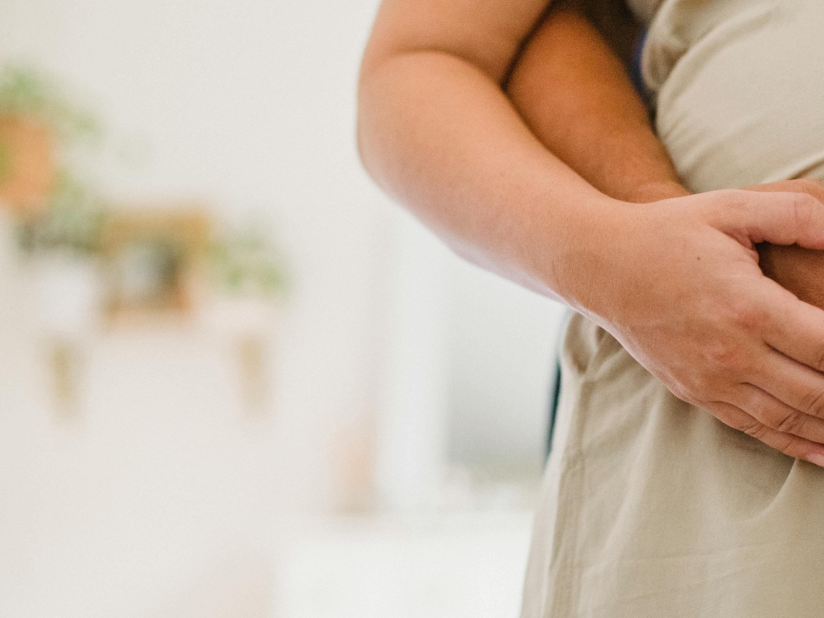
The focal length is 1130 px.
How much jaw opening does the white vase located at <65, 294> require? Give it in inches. Close to 4.4 in.
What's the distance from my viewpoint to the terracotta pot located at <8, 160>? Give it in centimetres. The camera is 160.6 cm from the terracotta pot located at <8, 160>.
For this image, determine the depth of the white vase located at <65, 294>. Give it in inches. It's 70.0 in away.
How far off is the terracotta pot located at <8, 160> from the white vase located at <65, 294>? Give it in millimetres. That's roughly 259 mm.
